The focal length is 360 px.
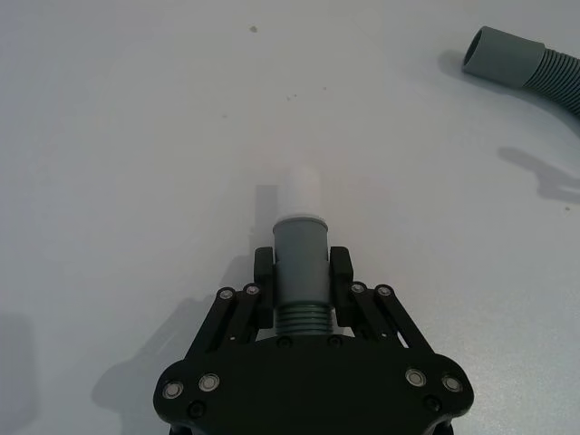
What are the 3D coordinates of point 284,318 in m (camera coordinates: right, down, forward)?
(-0.002, 0.042, 0.150)

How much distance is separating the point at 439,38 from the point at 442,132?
0.113 metres

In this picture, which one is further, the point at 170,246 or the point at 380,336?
the point at 170,246

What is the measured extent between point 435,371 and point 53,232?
16.8cm

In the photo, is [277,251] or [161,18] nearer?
[277,251]

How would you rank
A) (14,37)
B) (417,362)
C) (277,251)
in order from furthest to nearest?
1. (14,37)
2. (277,251)
3. (417,362)

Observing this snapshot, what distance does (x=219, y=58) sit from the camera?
0.235 m

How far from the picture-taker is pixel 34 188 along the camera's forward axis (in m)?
0.171

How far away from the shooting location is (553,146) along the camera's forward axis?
0.257 metres

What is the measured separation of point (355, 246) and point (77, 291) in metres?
0.136

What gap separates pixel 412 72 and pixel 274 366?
10.00 inches

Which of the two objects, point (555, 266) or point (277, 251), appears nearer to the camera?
point (277, 251)

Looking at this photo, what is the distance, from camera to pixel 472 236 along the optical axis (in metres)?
0.213

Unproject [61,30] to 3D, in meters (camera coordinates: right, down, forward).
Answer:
(-0.141, -0.117, 0.219)

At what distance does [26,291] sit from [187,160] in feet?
0.313

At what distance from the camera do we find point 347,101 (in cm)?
24.4

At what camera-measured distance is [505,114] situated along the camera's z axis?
0.266 meters

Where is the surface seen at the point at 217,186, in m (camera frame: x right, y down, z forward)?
(-0.039, -0.018, 0.193)

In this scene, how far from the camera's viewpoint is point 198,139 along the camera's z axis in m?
0.204

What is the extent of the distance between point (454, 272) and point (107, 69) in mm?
236

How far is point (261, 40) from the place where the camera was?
25.3cm

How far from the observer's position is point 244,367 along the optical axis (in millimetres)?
107

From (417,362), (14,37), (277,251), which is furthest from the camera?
(14,37)
